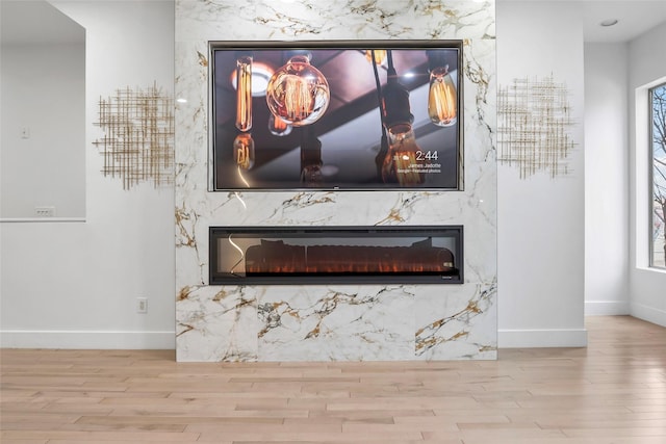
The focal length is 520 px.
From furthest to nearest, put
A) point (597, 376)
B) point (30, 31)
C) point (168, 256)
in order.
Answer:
point (30, 31) > point (168, 256) > point (597, 376)

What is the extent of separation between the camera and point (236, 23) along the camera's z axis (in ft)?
11.8

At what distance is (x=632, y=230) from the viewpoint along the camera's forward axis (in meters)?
5.07

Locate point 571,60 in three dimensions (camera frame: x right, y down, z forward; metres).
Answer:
(1.84, -1.25, 4.00)

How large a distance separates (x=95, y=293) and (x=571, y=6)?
4.27 metres

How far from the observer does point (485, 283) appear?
3605 mm

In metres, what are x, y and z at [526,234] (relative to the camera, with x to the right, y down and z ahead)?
(1.49, 0.10, 4.01)

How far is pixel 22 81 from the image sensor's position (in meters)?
5.09

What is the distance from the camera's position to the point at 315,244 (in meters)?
3.67

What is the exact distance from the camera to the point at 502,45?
13.1 ft

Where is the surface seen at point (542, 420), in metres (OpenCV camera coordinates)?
(1.01, 0.95, 2.49)

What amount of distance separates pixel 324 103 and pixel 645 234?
3.52 metres

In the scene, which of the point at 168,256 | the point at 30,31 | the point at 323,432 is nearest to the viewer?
the point at 323,432

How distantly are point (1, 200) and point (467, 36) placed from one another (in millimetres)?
4598

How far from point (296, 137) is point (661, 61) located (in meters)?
3.44

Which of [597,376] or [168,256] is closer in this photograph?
[597,376]

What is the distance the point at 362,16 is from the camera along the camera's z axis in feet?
11.8

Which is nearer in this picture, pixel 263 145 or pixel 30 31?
pixel 263 145

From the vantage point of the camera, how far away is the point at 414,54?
12.0ft

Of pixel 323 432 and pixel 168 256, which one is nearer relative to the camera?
pixel 323 432

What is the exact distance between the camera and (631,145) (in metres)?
5.06

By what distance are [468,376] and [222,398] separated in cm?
149

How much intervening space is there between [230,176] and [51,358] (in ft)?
5.97
